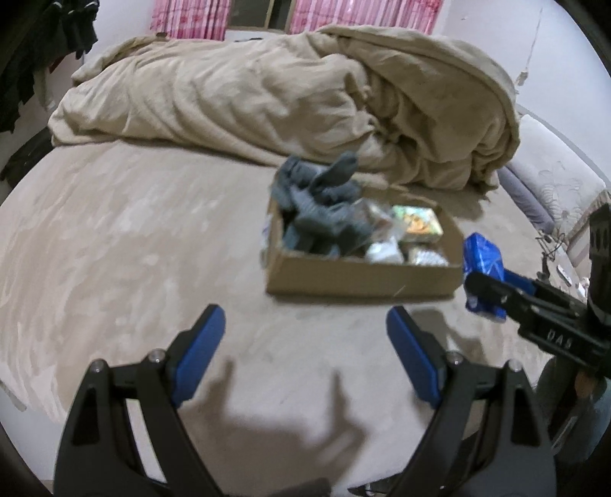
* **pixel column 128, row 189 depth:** 27 cm
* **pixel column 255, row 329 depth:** 20 cm
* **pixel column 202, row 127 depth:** 34 cm
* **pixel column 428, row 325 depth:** 24 cm
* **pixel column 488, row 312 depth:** 14 cm
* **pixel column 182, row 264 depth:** 22 cm
